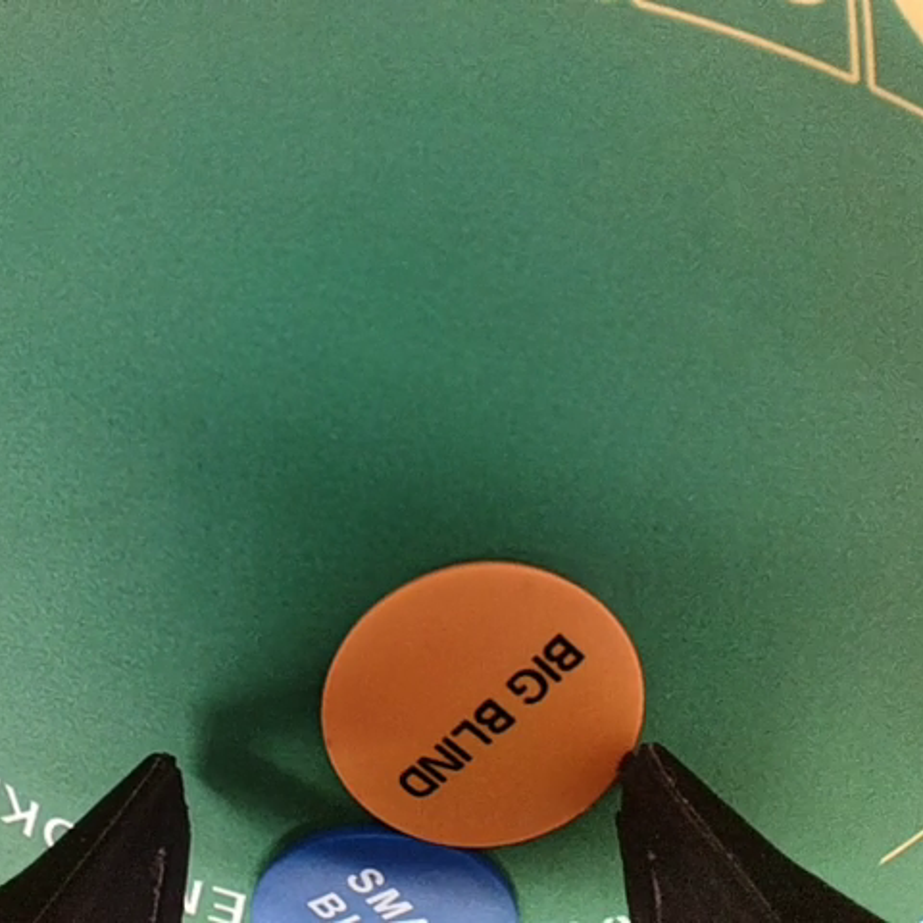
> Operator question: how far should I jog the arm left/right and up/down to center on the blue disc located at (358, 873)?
left 0.8 centimetres, then down 1.8 centimetres
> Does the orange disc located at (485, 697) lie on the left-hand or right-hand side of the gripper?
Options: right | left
right
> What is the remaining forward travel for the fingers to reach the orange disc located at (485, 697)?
0.6 centimetres
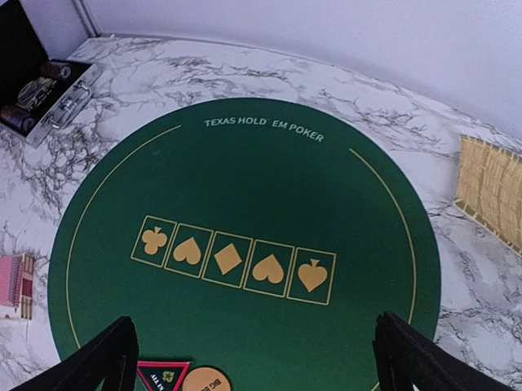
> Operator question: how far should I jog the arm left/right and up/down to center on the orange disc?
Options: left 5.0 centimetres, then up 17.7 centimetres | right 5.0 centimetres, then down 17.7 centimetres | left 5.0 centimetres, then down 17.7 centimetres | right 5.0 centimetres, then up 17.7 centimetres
left 5.0 centimetres, then down 17.7 centimetres
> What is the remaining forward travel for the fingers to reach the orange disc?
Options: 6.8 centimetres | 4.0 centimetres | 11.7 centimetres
6.8 centimetres
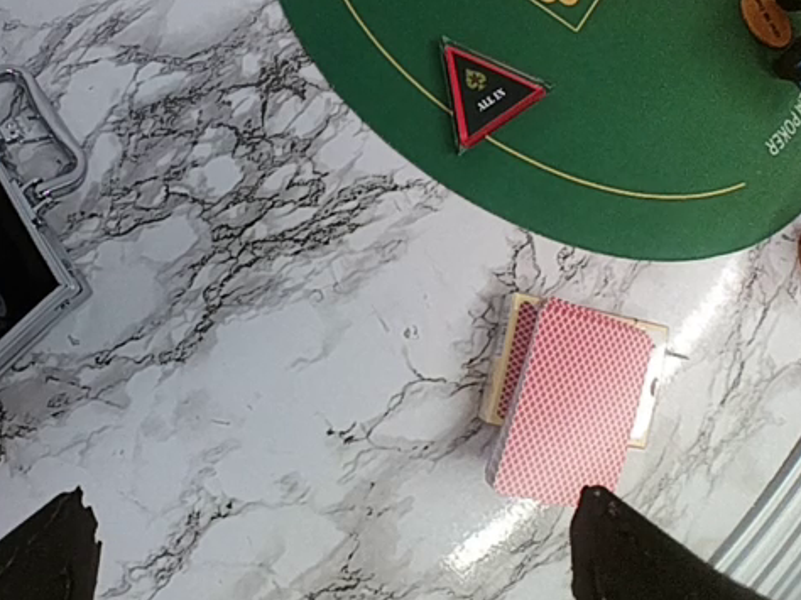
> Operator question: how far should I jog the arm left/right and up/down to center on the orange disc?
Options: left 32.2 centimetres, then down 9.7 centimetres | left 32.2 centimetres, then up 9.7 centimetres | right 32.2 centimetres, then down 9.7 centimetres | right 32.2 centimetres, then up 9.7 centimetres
right 32.2 centimetres, then up 9.7 centimetres
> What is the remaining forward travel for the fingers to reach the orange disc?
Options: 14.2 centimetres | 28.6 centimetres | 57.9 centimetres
28.6 centimetres
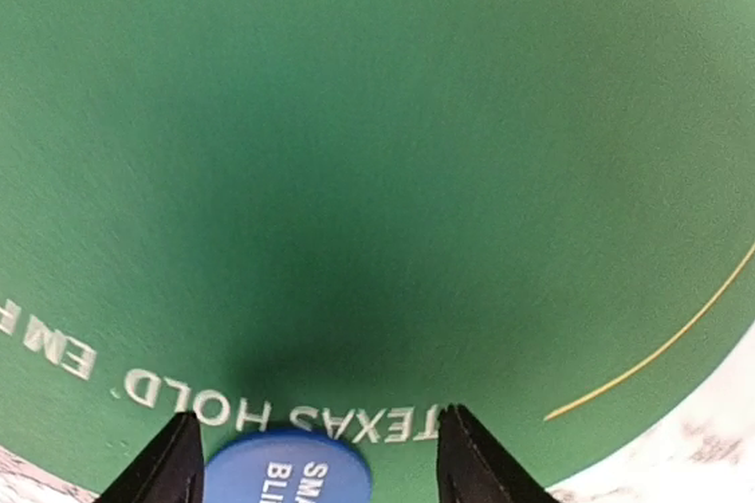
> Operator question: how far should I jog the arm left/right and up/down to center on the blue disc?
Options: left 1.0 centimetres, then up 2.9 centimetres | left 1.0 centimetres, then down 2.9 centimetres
left 1.0 centimetres, then down 2.9 centimetres
